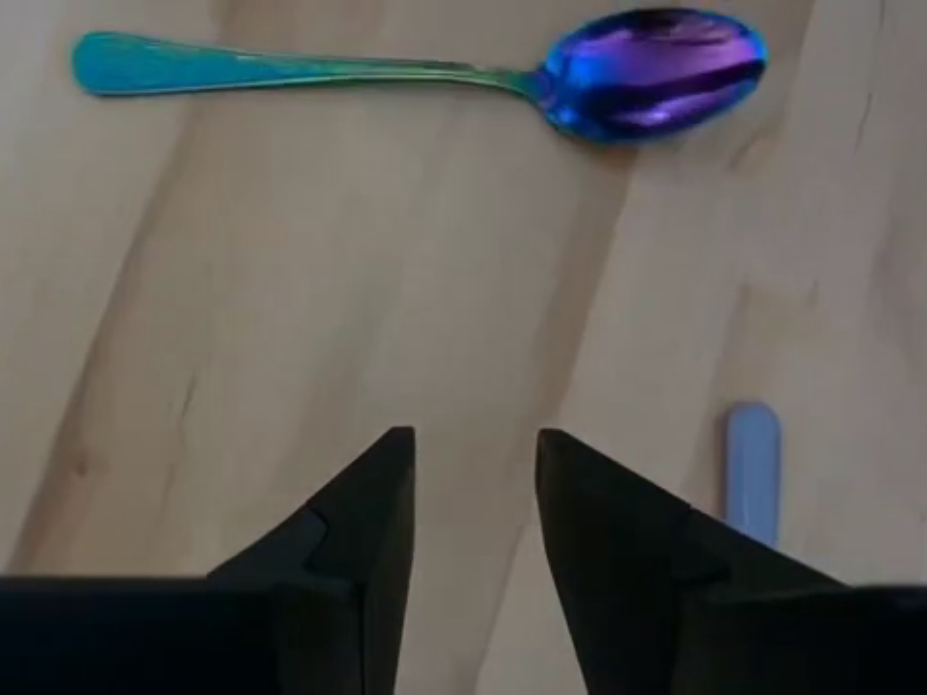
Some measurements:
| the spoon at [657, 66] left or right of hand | right |
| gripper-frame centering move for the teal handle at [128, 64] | 9.8 cm left, 7.3 cm up |
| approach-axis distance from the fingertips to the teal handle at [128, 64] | 10.2 cm |
